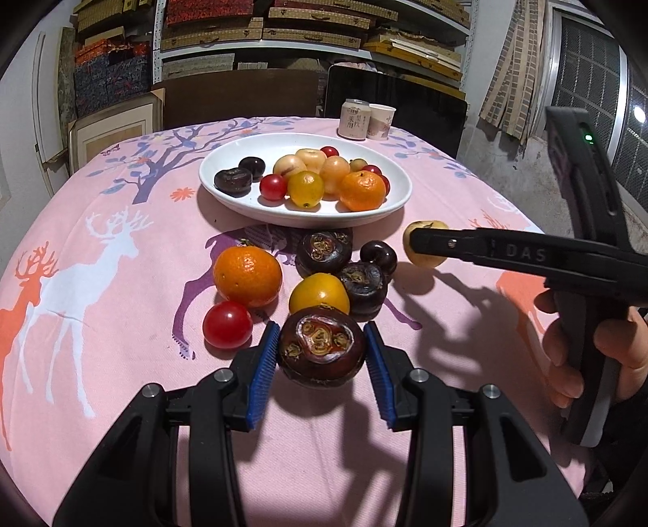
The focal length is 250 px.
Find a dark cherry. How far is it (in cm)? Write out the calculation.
Pixel: (379, 256)
Endpoints: (363, 245), (396, 266)
Apparent span = √((396 - 363)² + (266 - 245)²) = 39 px
Actual span ≈ 3.1 cm
Depth = focal length · actual span / apparent span = 250 · 3.1 / 39 = 19.9 cm
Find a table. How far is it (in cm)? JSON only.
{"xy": [466, 195], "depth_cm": 36.1}
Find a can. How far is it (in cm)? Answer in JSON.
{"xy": [355, 118], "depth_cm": 46.2}
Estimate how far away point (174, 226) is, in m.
0.22
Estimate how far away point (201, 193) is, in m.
0.26
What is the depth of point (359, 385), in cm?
13.7
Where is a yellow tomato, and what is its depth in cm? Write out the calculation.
Pixel: (319, 293)
Endpoints: (291, 293), (347, 293)
Apparent span = 347 - 291 = 56 px
Actual span ≈ 3.4 cm
Depth = focal length · actual span / apparent span = 250 · 3.4 / 56 = 15.2 cm
